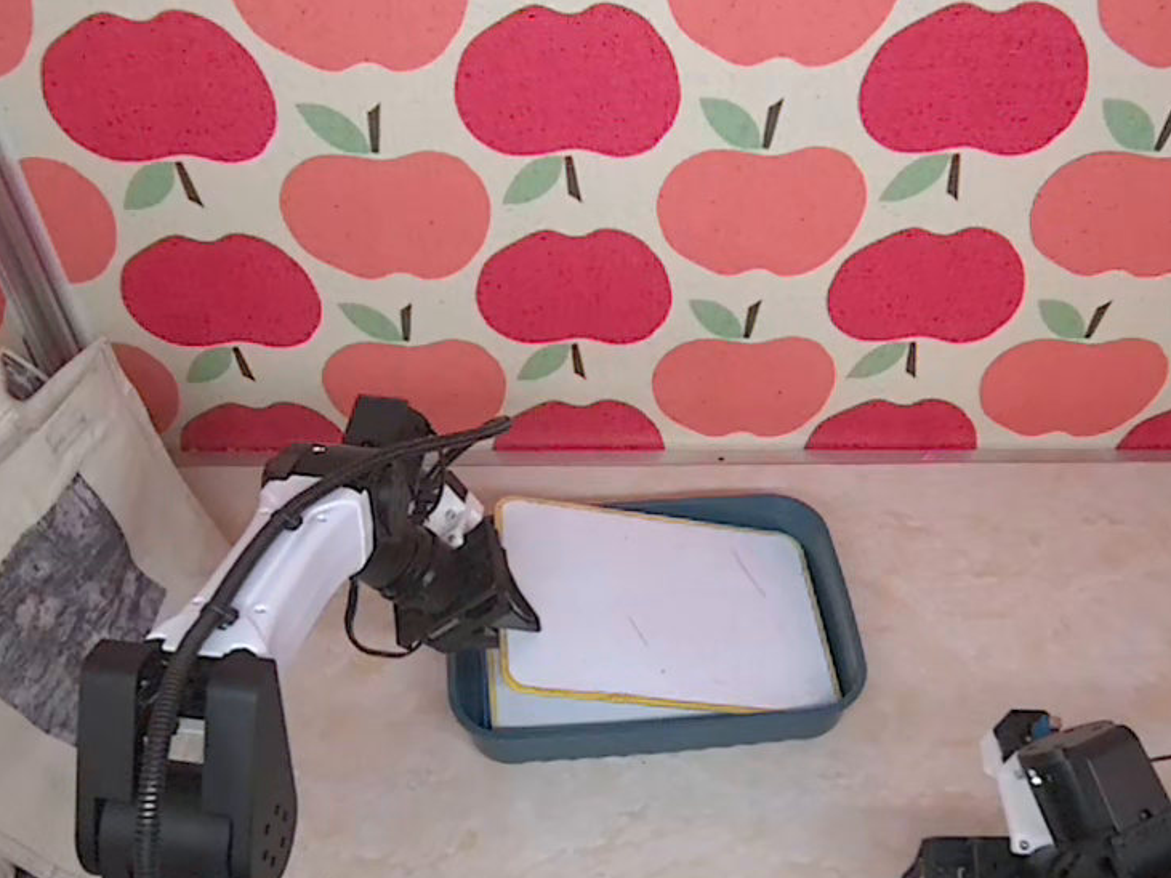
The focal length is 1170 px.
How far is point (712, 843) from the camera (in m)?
0.962
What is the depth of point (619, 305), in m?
1.140
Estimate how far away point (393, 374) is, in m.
1.190
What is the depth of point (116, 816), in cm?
56.9
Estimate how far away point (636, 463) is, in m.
1.240
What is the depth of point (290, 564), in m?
0.648
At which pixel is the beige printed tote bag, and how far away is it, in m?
(72, 537), 0.906 m
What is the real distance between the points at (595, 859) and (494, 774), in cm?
11.8
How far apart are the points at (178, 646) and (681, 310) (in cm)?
69.2
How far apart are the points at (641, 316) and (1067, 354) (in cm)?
43.1
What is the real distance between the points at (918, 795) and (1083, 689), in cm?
19.6
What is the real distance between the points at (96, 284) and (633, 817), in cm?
70.6
